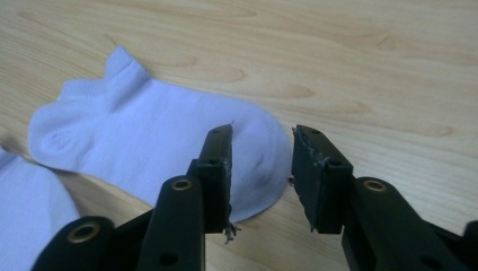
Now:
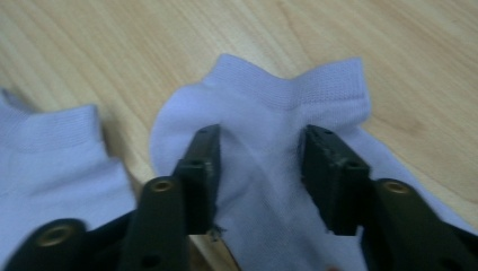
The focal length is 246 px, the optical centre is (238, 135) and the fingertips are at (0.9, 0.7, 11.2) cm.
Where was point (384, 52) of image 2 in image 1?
[171, 32]
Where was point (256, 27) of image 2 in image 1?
[94, 52]
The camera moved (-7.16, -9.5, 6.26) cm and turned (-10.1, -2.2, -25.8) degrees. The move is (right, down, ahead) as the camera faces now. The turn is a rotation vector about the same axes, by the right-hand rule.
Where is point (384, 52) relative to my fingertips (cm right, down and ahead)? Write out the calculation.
In image 1: (171, 32)
Lens distortion: small
Without the rotation = (171, 32) rotated by (10.1, 2.2, 25.8) degrees = (241, -41)
Disparity in x = 241 - 384 = -143 px
Pixels from centre = 241 - 238 = 3 px
Depth = (focal length * move right - pixels from centre * move ahead) / disparity = (246 * (-7.16) - 3 * 6.26) / (-143) = (-1761.36 - 18.78) / (-143) = -1780.14 / (-143) = 12.4 cm
Right of the camera = (x - centre x) * depth / focal length = (384 - 238) * 12.4 / 246 = 7.4 cm
Down from the camera = (y - centre y) * depth / focal length = (52 - 135) * 12.4 / 246 = -4.2 cm
From the fingertips = (right, down, depth) - fingertips = (7.4, -4.2, 12.4) - (0.9, 0.7, 11.2) = (6.5, -4.9, 1.2) cm
Would closing now pinch that exact spot? no
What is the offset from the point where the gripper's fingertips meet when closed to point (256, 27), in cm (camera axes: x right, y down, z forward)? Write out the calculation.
In image 1: (94, 52)
Lens distortion: small
Without the rotation = (94, 52) rotated by (10.1, 2.2, 25.8) degrees = (156, -56)
Disparity in x = 156 - 256 = -100 px
Pixels from centre = 156 - 238 = -82 px
Depth = (focal length * move right - pixels from centre * move ahead) / disparity = (246 * (-7.16) - (-82) * 6.26) / (-100) = (-1761.36 - (-513.32)) / (-100) = -1248.04 / (-100) = 12.5 cm
Right of the camera = (x - centre x) * depth / focal length = (256 - 238) * 12.5 / 246 = 0.9 cm
Down from the camera = (y - centre y) * depth / focal length = (27 - 135) * 12.5 / 246 = -5.5 cm
From the fingertips = (right, down, depth) - fingertips = (0.9, -5.5, 12.5) - (0.9, 0.7, 11.2) = (0.0, -6.2, 1.3) cm
Would closing now pinch that exact spot? no
